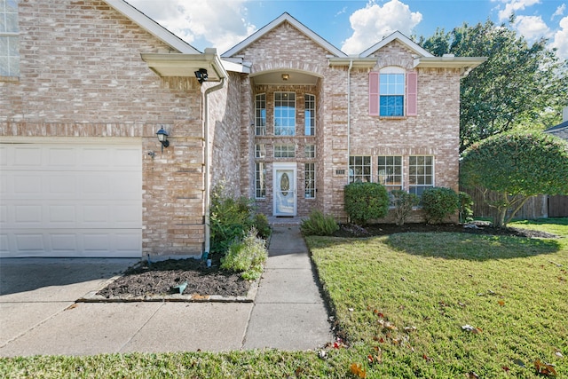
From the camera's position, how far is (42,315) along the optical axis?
3.17 metres

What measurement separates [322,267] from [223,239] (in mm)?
2441

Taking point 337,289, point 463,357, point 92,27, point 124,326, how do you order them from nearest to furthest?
point 463,357 → point 124,326 → point 337,289 → point 92,27

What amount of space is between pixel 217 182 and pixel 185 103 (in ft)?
6.69

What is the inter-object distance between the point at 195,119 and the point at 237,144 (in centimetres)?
380

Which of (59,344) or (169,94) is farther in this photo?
(169,94)

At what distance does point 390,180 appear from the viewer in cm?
977

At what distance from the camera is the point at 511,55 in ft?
45.9

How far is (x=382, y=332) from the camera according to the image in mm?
2744

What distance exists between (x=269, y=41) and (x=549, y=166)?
32.0 feet

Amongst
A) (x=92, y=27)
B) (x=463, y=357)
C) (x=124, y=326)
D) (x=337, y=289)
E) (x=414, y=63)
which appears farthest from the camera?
(x=414, y=63)

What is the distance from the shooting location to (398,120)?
9555 mm

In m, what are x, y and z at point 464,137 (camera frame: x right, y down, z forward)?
(11.03, -3.20, 15.14)

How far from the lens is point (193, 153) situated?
5234 millimetres

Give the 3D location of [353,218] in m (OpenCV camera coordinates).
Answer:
(2.54, 1.07, 9.05)

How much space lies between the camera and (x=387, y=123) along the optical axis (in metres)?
9.59

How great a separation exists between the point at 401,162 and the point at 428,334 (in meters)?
8.07

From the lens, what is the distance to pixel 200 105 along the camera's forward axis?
17.2 ft

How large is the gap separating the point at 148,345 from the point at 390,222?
8758 millimetres

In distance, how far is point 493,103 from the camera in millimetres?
14469

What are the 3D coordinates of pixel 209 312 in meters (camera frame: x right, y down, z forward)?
(-0.98, 1.61, 3.25)

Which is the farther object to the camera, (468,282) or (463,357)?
(468,282)

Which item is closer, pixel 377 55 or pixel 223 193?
pixel 223 193
